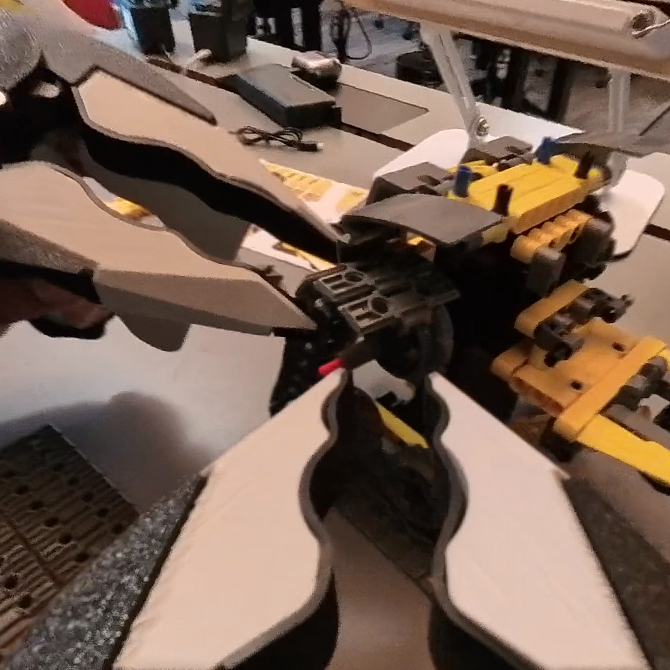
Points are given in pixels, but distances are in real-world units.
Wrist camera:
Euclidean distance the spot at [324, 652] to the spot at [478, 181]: 16 cm
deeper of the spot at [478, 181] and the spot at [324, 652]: the spot at [478, 181]
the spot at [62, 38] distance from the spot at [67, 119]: 3 cm
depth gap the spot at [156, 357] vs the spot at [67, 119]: 11 cm
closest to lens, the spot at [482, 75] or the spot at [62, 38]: the spot at [62, 38]
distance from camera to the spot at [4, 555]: 20 cm
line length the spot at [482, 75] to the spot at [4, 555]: 290 cm
